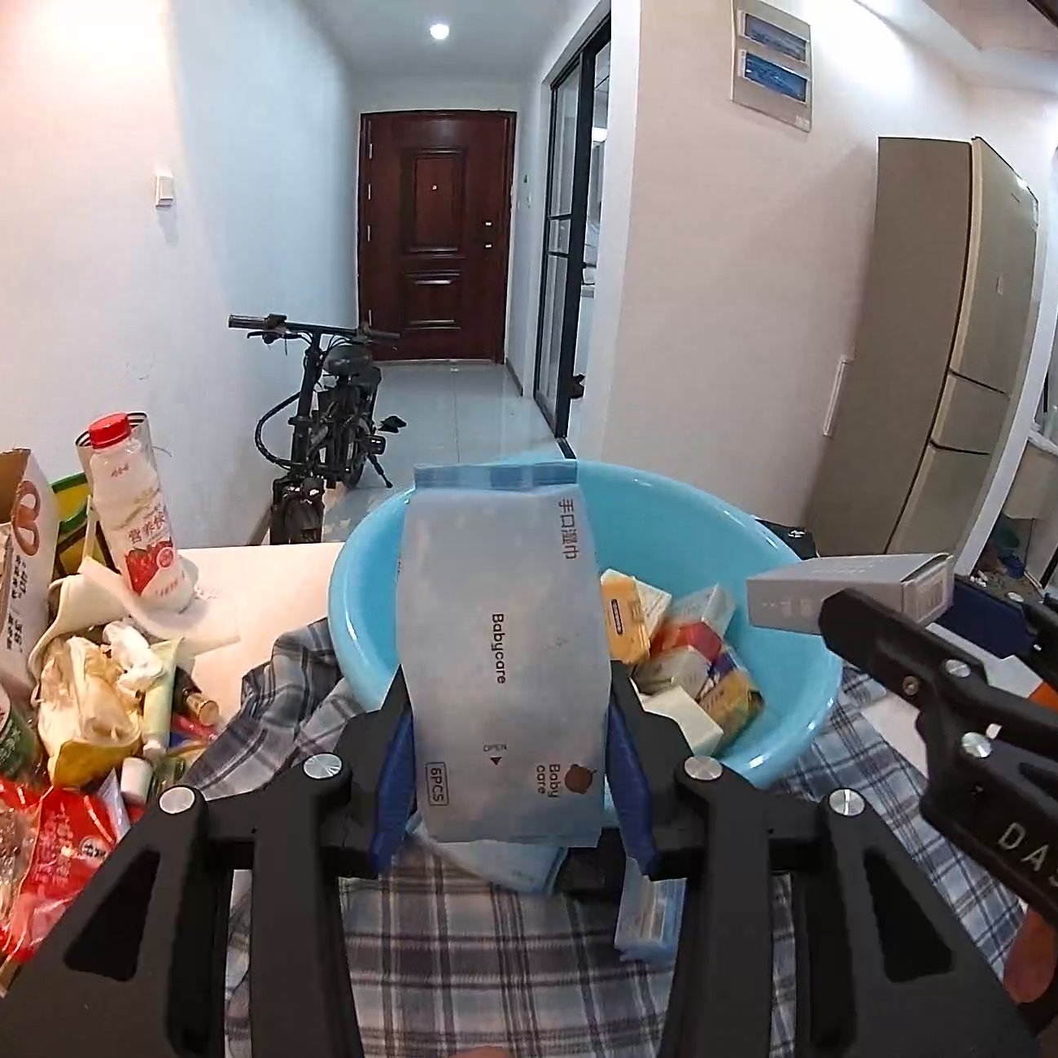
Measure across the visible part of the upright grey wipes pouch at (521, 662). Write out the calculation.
Actual span ≈ 4.4 cm
Endpoints: (400, 668), (608, 658)
Span in the image = √((608 - 400)² + (668 - 658)²) = 208 px
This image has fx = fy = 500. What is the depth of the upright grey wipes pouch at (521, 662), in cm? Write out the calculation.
Depth = focal length × actual span / span in the image = 500 × 4.4 / 208 = 10.6 cm
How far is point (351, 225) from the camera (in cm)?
294.4
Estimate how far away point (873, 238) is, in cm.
117.0
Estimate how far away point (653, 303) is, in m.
1.35
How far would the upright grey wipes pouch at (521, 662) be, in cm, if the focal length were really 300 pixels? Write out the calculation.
Depth = focal length × actual span / span in the image = 300 × 4.4 / 208 = 6.3 cm
